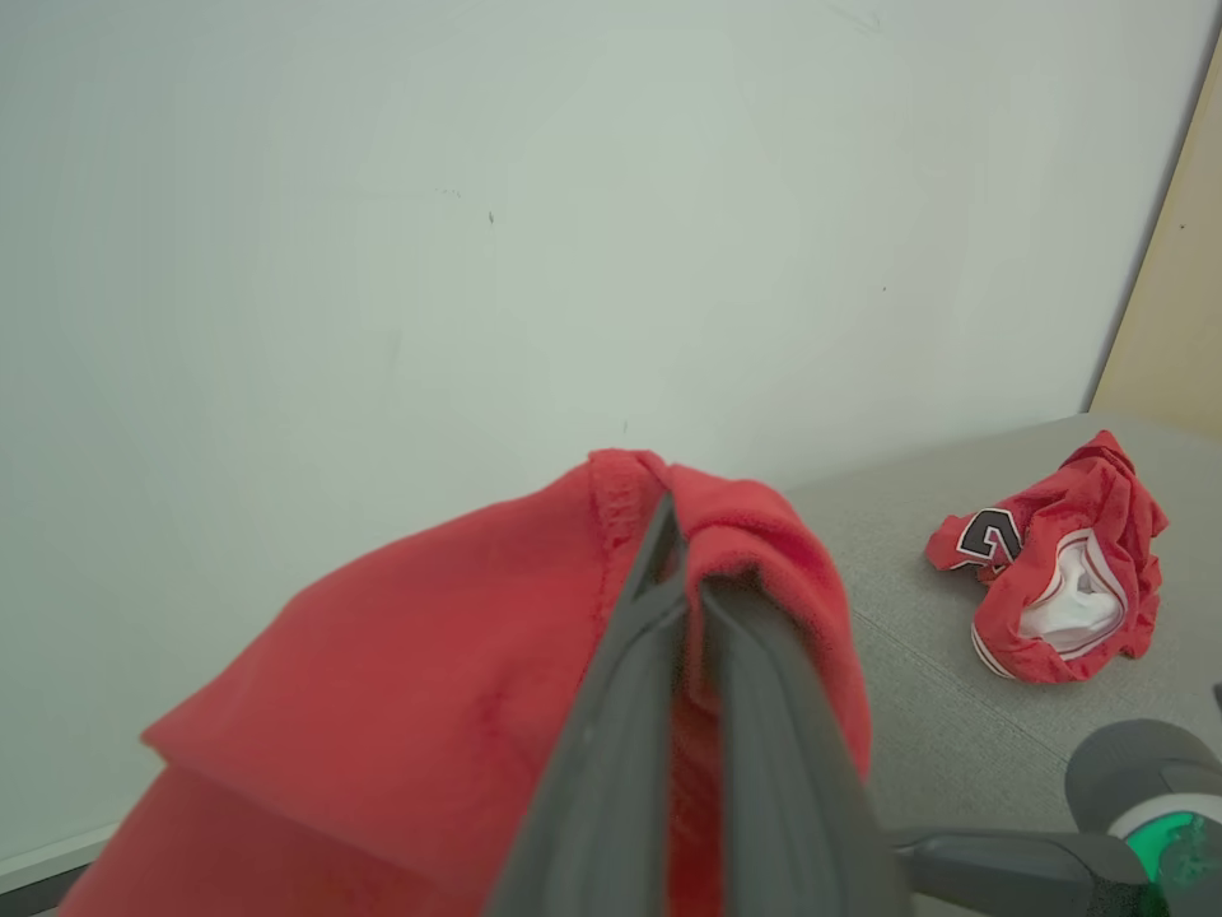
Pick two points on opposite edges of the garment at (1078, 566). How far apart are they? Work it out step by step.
Physical size ≈ 16.8 cm
Endpoints: (972, 626), (1166, 518)
Size in pixels = sqrt((1166 - 972)^2 + (626 - 518)^2) = 222 px
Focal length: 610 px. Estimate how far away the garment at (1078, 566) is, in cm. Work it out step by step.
Depth = focal length * physical size / size in pixels = 610 * 16.8 / 222 = 46.2 cm
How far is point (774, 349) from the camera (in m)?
0.76
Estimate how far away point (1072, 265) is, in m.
1.12
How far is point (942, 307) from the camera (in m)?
0.93
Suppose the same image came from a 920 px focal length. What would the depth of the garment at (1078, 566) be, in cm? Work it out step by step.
Depth = focal length * physical size / size in pixels = 920 * 16.8 / 222 = 69.6 cm
